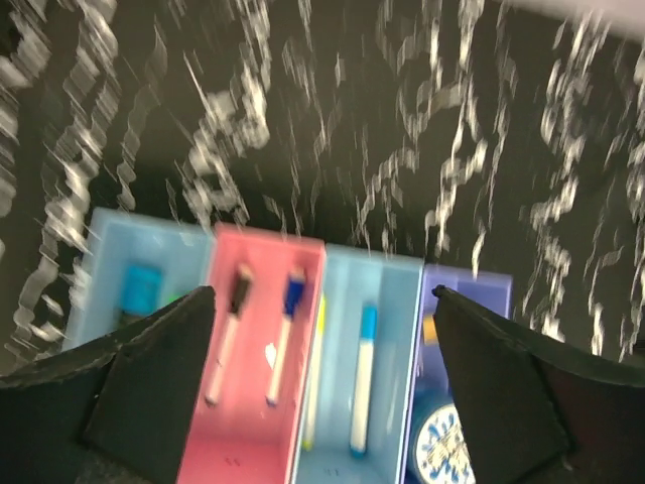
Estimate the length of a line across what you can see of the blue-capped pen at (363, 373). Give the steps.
Actual size: about 12.8 cm
Edge pixels: (357, 456), (370, 302)
Size in the image = sqrt((370 - 357)^2 + (456 - 302)^2) = 155 px
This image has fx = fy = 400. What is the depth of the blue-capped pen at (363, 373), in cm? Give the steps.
Depth = focal length * actual size / size in the image = 400 * 12.8 / 155 = 33.0 cm
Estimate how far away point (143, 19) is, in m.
0.345
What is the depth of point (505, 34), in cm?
41.6
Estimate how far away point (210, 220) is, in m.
0.337
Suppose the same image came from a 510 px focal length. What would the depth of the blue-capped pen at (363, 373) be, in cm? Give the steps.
Depth = focal length * actual size / size in the image = 510 * 12.8 / 155 = 42.1 cm
